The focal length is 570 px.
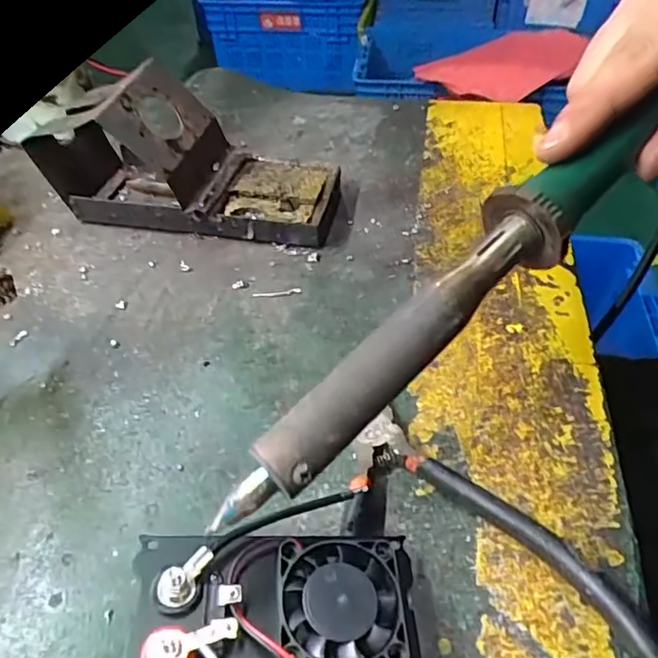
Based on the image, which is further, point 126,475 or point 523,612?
point 126,475

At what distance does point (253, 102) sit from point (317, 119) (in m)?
0.06

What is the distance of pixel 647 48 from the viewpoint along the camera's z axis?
0.658 feet

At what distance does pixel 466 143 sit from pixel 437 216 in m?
0.10

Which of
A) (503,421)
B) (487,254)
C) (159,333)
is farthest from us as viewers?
(159,333)

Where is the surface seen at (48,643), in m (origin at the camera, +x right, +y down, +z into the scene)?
(-0.097, 0.108, 0.197)

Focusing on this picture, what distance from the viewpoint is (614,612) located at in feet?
0.62

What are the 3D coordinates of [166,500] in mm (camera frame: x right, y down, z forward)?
(-67, 71, 235)

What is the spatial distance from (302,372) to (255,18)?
1.93 m

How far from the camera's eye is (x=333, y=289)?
0.32m

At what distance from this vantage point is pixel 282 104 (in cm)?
48.6

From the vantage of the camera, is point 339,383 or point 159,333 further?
point 159,333

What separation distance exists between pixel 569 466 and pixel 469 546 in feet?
0.19

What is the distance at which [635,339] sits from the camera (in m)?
0.86

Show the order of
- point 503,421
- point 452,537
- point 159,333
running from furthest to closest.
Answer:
1. point 159,333
2. point 503,421
3. point 452,537

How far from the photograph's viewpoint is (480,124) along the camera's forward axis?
447mm

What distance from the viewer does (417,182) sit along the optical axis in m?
0.39

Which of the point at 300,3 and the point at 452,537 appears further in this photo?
the point at 300,3

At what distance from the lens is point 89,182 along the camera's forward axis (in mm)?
359

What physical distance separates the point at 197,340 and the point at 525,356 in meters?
0.17

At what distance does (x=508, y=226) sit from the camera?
7.88 inches

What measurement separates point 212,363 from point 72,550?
102 millimetres

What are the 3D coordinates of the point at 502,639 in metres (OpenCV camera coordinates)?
(0.060, 0.106, 0.196)
